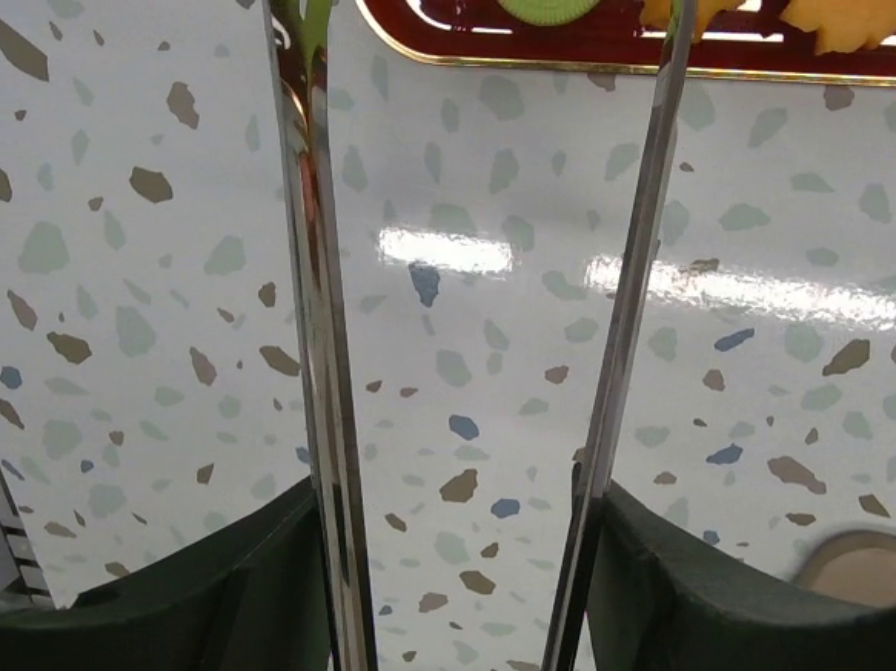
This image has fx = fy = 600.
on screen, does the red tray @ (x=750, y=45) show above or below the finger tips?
Above
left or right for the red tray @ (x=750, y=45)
Right
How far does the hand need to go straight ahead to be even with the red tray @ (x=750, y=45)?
~11.9 centimetres
